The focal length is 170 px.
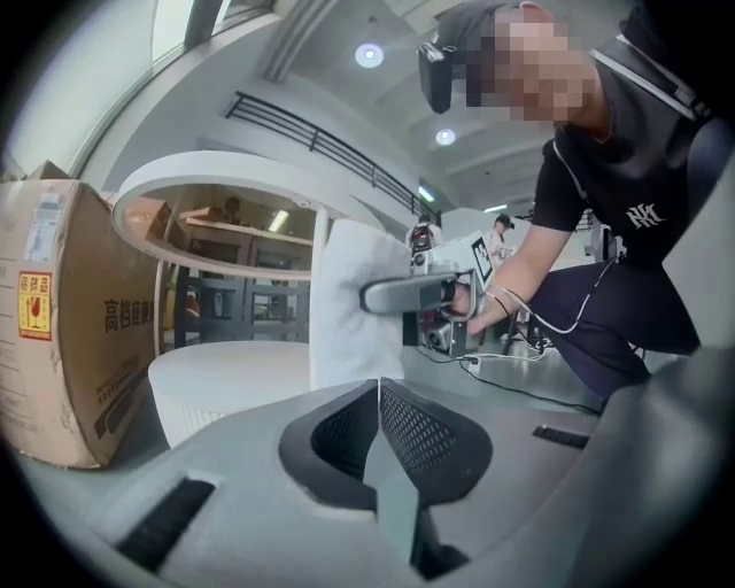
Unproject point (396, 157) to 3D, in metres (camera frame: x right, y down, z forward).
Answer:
(0.698, -3.946, 4.219)

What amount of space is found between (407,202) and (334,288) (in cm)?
522.4

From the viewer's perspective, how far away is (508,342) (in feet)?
3.53

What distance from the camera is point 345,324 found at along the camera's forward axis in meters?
0.14

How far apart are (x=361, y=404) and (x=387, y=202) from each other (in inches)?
163.92

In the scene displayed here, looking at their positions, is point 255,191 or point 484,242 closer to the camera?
point 255,191

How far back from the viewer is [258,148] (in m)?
1.80

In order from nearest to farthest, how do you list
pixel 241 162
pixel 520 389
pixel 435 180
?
pixel 241 162, pixel 520 389, pixel 435 180

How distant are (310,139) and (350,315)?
396.9 cm

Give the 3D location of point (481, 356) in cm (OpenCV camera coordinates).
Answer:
(76.8, 43.7, 106.7)

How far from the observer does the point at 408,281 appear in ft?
0.49

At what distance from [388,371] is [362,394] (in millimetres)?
76

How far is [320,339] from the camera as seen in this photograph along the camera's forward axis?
13.6 cm

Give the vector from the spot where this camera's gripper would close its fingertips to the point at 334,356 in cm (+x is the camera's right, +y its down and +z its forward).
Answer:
(-4.0, -0.1, 3.0)

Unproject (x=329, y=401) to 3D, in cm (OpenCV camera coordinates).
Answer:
(-2.2, 5.5, 8.0)

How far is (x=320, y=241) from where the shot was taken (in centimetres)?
15.9

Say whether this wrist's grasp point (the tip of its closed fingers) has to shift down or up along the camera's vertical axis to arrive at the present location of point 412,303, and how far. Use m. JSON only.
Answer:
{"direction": "up", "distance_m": 0.045}

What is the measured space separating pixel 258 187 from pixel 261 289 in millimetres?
1057

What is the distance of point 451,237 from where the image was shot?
5.18 m

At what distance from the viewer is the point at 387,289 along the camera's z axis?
0.14 metres

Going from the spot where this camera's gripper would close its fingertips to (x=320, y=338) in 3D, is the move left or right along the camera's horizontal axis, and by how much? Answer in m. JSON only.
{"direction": "left", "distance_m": 0.050}

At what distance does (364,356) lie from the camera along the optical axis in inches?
5.93

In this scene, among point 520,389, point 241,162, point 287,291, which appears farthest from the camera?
point 287,291

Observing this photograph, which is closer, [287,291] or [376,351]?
[376,351]

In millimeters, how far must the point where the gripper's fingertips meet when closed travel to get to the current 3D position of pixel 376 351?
48

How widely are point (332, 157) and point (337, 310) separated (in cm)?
396.7
